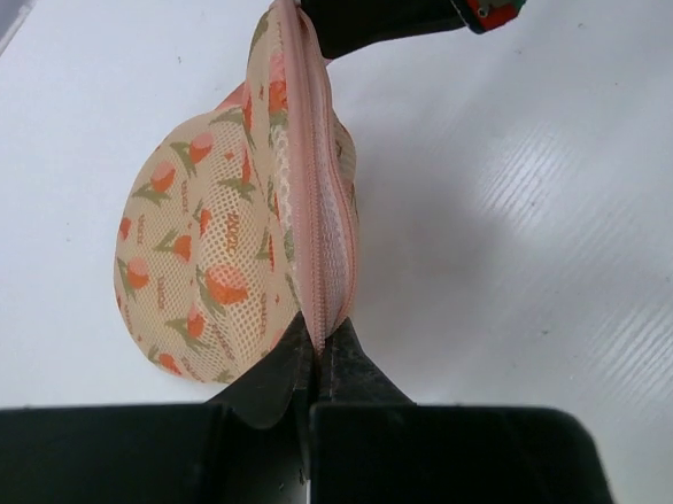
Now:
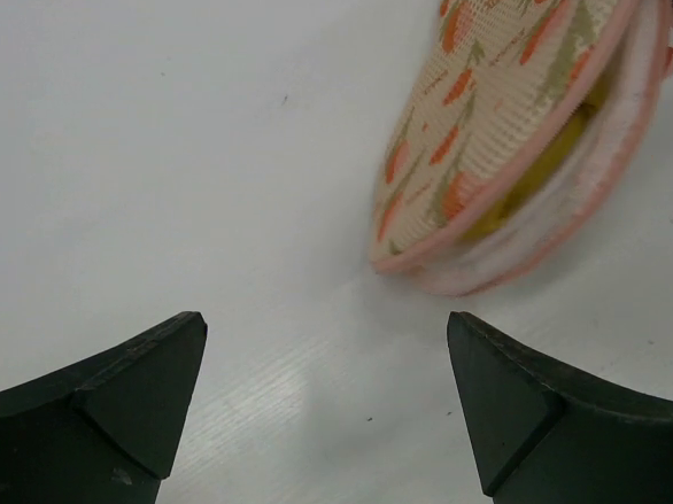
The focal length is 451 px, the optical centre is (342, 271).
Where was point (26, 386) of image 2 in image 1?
on the gripper
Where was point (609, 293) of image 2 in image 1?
[491, 298]
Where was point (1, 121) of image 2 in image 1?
out of view
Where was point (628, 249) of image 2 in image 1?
[498, 248]
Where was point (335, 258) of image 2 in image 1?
hidden
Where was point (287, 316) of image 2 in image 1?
hidden
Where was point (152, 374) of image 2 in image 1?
on the gripper
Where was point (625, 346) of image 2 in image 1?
[520, 344]
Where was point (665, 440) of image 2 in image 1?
on the gripper
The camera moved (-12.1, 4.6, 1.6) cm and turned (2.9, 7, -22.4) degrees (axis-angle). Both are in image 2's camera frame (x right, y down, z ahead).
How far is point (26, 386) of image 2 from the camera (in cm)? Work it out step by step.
Same point in image 1: it moves with the camera, so can't triangulate
Depth by eye ≈ 8.8 cm
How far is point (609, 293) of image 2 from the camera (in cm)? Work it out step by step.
Same point in image 1: (491, 298)
Lens distortion: small
Corrected for the turn = (491, 298) rotated by (-2.9, -7, 22.4) degrees = (409, 362)
Parallax in x = 409 - 609 = -200 px
Pixels from centre = 409 - 342 = 67 px
Depth = (focal length * move right - pixels from centre * move ahead) / parallax = (451 * (-12.1) - 67 * 1.6) / (-200) = (-5457.1 - 107.2) / (-200) = -5564.3 / (-200) = 27.8 cm
